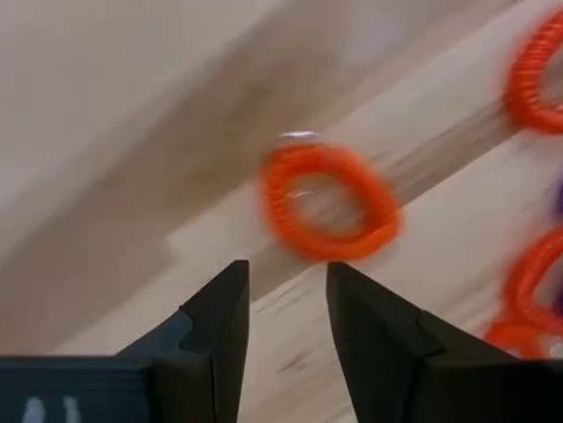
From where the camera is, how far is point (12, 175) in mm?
118

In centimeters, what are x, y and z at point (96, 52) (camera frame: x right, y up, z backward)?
(-5.7, 4.9, -11.3)

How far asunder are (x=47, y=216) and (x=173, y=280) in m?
0.05

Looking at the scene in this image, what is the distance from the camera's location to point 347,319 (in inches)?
3.49

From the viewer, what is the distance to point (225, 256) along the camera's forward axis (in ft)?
0.46

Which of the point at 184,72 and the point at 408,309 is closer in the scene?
the point at 408,309

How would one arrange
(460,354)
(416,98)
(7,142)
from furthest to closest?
(416,98) → (7,142) → (460,354)

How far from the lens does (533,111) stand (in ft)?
0.47

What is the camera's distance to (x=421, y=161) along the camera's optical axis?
0.15 meters

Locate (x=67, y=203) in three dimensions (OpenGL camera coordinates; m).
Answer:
(-0.073, 0.003, -0.124)

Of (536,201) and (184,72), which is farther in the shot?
(536,201)

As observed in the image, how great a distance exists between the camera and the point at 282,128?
0.434 ft

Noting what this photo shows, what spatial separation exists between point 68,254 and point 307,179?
0.09m

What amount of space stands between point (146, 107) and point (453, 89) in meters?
0.11

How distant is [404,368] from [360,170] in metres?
0.09

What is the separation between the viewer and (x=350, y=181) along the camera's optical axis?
0.14 meters

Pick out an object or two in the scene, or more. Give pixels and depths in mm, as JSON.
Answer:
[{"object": "single orange keychain", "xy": [329, 201], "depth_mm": 143}]

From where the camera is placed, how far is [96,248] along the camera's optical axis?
131 millimetres
